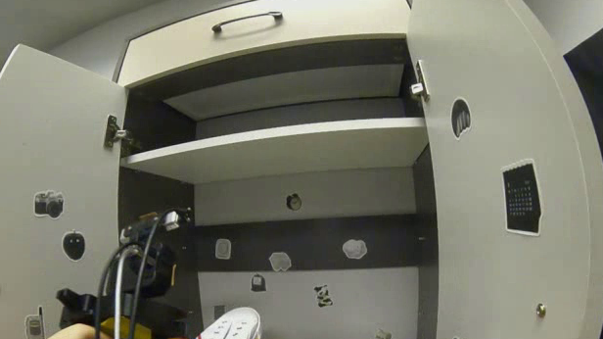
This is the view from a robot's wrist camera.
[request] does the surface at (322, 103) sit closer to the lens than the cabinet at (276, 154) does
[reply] No
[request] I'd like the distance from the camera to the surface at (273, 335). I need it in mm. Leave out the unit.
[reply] 630
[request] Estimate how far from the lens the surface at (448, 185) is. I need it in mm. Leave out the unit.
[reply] 309
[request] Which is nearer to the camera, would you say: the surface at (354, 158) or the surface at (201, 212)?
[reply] surface at (354, 158)
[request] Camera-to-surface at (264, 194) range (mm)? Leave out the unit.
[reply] 718
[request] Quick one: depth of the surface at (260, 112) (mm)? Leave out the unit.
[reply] 759
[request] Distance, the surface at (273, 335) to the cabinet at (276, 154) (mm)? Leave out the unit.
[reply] 473
